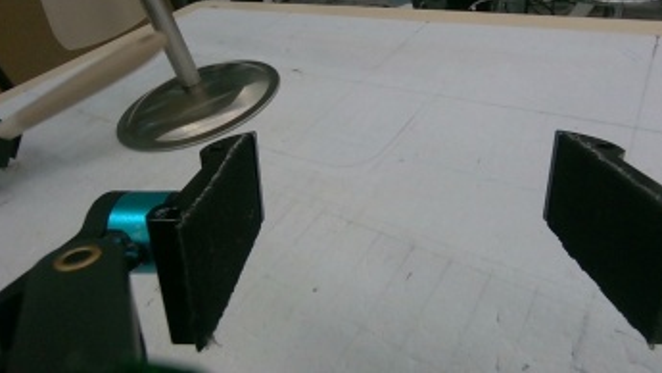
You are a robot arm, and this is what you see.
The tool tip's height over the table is 3.8 in.
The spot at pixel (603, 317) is 0.0 in above the table.
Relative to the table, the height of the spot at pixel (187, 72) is 1.2 in.
